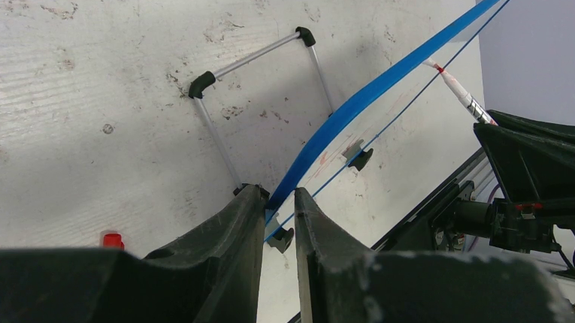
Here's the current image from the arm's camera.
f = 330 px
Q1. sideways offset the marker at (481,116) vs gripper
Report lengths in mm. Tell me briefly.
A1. For the marker at (481,116): 172 mm to the right.

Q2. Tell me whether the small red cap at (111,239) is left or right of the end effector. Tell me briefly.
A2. Left!

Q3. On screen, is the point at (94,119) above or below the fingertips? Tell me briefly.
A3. The point at (94,119) appears above the fingertips in the camera image.

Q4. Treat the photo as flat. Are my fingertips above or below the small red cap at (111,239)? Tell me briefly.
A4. In the photo, the fingertips are above the small red cap at (111,239).

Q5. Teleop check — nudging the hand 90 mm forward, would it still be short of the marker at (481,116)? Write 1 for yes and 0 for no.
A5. 1

